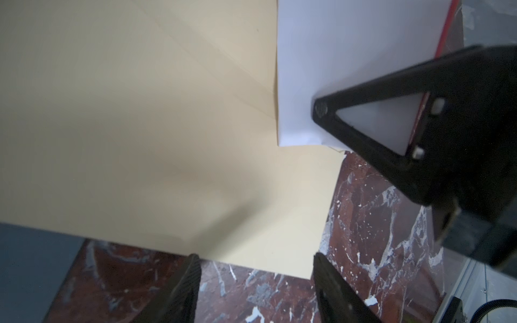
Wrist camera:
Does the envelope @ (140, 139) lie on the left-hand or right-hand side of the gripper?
left
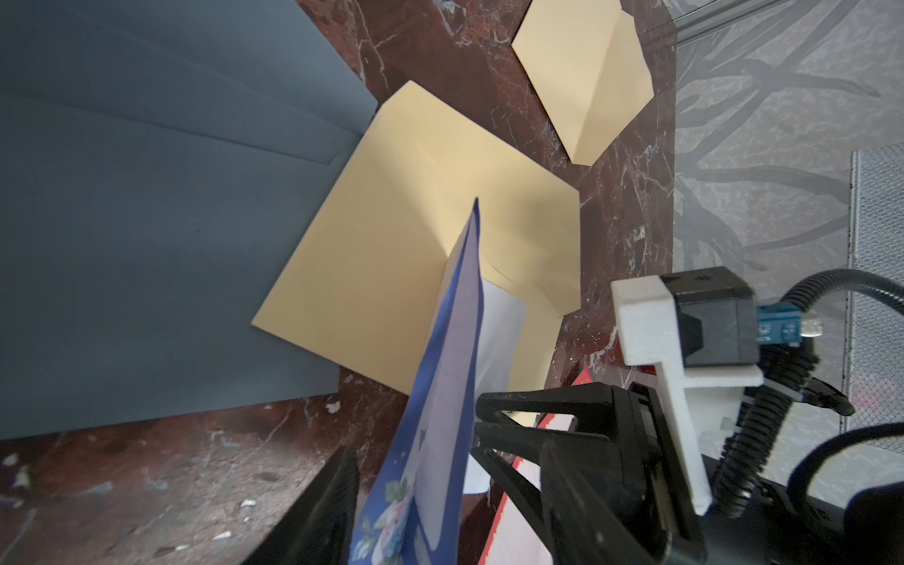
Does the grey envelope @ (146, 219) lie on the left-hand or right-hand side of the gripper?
left
